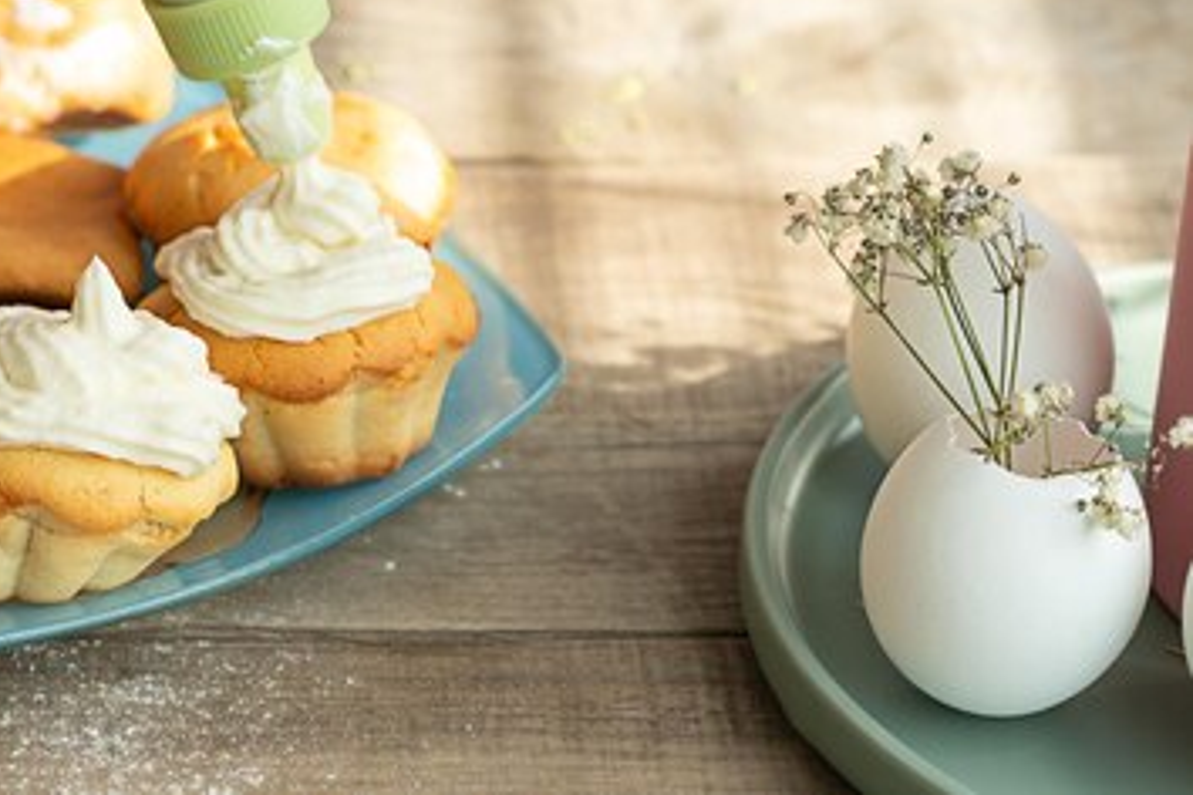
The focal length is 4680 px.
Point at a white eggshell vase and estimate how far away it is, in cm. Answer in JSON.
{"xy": [999, 574], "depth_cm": 78.6}
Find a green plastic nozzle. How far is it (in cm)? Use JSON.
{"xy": [261, 52], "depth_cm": 82.3}
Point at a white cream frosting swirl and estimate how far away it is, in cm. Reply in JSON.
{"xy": [79, 382], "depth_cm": 83.3}
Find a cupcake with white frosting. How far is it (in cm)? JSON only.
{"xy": [55, 446], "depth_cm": 83.1}
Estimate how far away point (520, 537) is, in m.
0.872
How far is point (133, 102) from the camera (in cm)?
98.1
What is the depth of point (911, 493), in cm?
79.6
